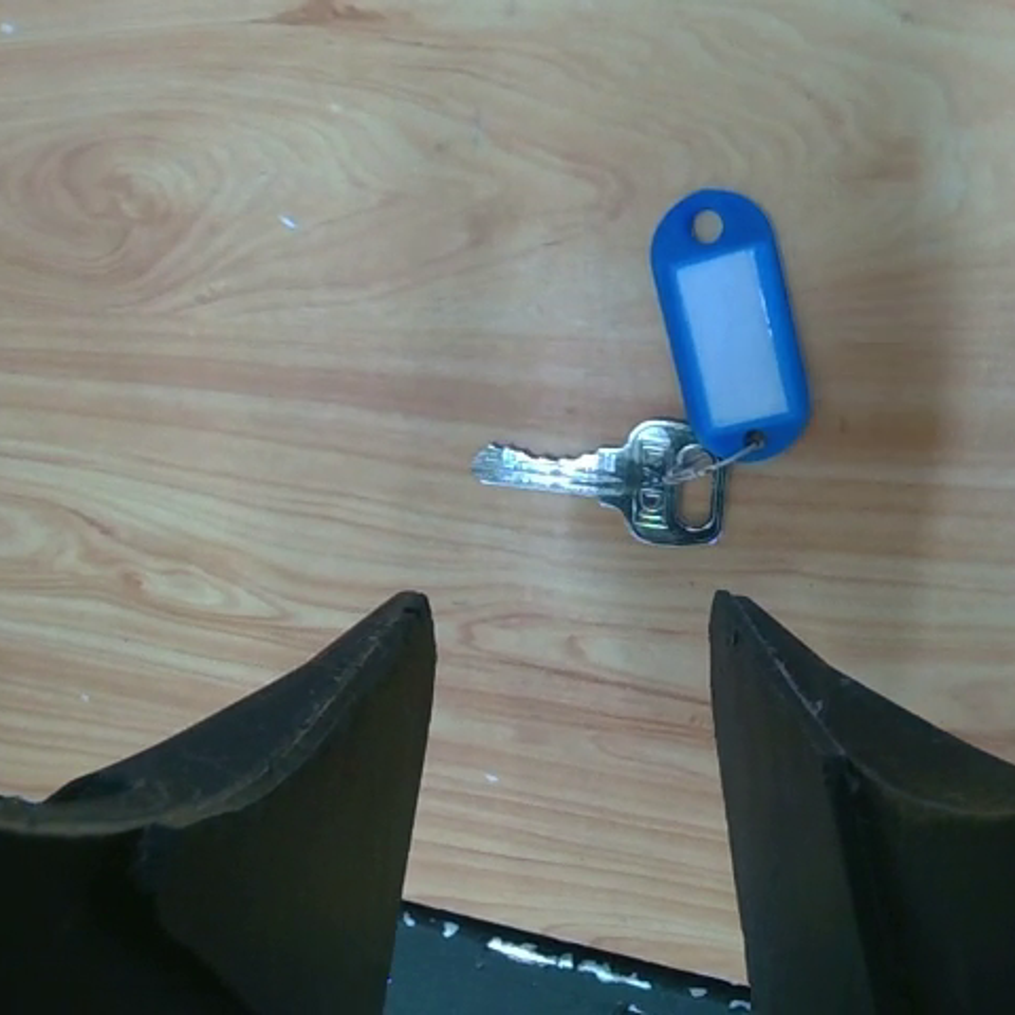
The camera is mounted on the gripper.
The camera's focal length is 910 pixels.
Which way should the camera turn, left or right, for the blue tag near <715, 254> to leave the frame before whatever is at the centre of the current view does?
left
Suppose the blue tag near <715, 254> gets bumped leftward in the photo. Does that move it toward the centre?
yes
